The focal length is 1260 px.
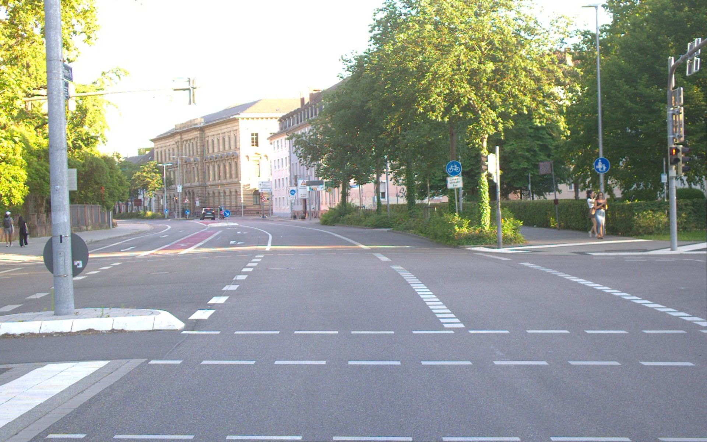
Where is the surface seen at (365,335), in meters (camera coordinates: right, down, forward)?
(0.17, 1.41, 15.05)

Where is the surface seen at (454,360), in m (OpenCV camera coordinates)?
(1.02, 1.41, 12.43)

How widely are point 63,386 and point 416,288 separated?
12.4 metres

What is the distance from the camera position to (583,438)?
8.29 meters

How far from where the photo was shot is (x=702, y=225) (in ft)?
146

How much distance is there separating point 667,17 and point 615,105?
619cm

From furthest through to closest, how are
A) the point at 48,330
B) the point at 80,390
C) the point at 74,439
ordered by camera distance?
the point at 48,330 → the point at 80,390 → the point at 74,439

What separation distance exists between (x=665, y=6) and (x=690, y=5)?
1.64m

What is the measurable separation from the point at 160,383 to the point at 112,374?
851mm

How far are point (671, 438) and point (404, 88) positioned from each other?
35.7 m

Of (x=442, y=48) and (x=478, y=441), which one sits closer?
(x=478, y=441)

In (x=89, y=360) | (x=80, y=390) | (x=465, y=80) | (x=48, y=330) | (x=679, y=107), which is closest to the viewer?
(x=80, y=390)

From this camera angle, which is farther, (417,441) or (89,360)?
(89,360)

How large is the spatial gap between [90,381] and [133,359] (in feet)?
5.39

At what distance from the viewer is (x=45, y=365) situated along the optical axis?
12.2 meters

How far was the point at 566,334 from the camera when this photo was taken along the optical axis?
49.4 ft

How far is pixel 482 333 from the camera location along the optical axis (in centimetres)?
1514

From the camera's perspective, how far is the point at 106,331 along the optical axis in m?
15.3

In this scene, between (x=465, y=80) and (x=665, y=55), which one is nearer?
(x=465, y=80)

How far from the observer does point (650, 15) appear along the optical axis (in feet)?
173

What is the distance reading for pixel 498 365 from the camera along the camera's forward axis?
12.0 m

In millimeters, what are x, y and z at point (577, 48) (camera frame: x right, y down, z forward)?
(8143, -6011, 45403)

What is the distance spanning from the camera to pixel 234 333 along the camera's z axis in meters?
15.2
